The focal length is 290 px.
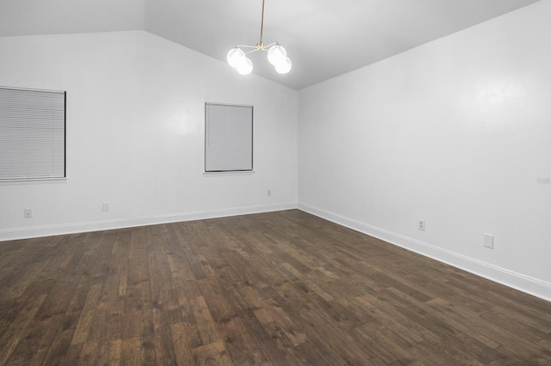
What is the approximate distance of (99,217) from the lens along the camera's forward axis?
4490 mm

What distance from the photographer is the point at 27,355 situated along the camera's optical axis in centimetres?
172

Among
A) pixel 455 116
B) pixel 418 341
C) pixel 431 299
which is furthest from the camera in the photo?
pixel 455 116

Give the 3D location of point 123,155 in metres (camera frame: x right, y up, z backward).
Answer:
(-2.36, 0.42, -4.58)

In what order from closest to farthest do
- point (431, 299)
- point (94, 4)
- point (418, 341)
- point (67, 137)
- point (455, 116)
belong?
point (418, 341) → point (431, 299) → point (455, 116) → point (94, 4) → point (67, 137)

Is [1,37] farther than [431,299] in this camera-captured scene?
Yes

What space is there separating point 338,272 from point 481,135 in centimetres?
191

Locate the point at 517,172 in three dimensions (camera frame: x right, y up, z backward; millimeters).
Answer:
(2125, 96, -2562)

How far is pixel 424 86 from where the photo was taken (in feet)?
11.0

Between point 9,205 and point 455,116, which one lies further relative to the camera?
point 9,205

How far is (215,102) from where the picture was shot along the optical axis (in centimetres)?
522

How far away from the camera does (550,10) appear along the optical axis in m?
2.30

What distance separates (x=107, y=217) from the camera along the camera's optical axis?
454 centimetres

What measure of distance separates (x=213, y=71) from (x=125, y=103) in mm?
1561

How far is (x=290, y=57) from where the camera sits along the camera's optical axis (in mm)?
4460

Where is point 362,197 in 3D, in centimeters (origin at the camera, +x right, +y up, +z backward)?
(129, -22, -436)

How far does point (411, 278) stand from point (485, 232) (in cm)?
86

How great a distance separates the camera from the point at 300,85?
5.65 m

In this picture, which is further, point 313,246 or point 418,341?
point 313,246

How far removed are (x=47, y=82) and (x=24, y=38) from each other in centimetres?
58

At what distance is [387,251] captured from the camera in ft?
11.6

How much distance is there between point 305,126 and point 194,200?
8.27ft

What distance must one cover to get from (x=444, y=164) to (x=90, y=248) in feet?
14.0
